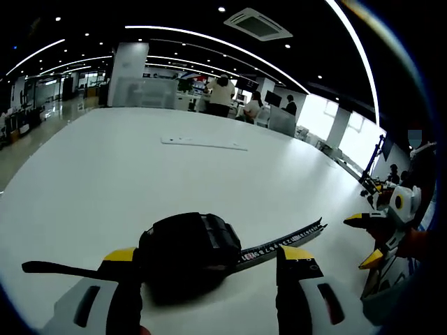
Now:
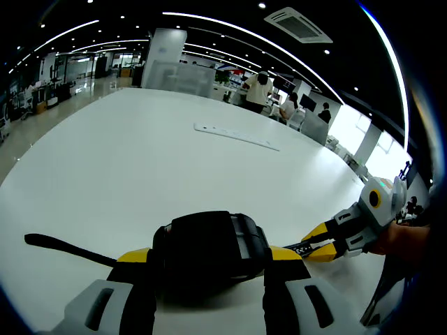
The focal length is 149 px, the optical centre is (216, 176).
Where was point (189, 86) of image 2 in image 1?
[154, 99]
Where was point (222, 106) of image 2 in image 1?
[188, 115]
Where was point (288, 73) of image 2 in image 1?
[251, 72]
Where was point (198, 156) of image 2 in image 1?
[170, 168]
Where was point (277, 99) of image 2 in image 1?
[242, 100]
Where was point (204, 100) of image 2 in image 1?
[170, 112]
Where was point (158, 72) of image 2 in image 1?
[123, 88]
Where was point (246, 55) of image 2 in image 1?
[208, 60]
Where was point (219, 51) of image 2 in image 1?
[181, 59]
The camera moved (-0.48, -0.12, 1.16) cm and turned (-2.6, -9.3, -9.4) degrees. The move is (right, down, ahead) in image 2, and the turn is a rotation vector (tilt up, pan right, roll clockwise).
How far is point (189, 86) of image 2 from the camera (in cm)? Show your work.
Same point in image 1: (154, 99)
Lens distortion: too large to triangulate
Depth by eye ~ 85.5 cm
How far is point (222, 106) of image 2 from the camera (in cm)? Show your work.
Same point in image 1: (188, 115)
Lens distortion: too large to triangulate
Depth by eye ~ 77.0 cm
